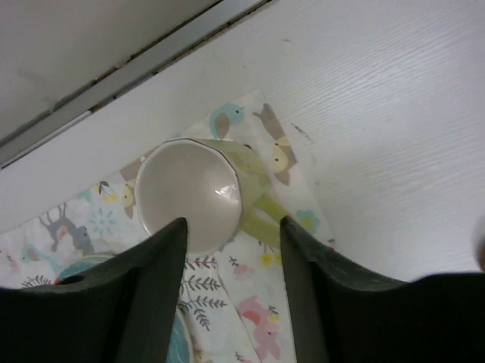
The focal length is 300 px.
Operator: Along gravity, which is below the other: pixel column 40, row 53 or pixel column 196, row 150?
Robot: pixel column 40, row 53
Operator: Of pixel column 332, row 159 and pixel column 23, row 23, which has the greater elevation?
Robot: pixel column 23, row 23
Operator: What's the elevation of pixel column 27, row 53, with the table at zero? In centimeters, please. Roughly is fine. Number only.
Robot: 7
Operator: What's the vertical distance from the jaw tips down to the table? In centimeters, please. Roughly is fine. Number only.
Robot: 15
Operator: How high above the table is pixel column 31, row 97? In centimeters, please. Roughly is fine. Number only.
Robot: 3
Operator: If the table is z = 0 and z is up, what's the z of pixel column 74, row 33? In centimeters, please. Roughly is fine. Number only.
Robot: 6
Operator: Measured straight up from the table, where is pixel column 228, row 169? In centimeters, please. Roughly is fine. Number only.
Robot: 11
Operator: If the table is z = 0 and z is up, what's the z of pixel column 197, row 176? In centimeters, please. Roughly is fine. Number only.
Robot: 10
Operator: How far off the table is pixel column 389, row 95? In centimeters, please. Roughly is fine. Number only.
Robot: 0
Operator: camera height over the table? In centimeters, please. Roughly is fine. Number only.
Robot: 29
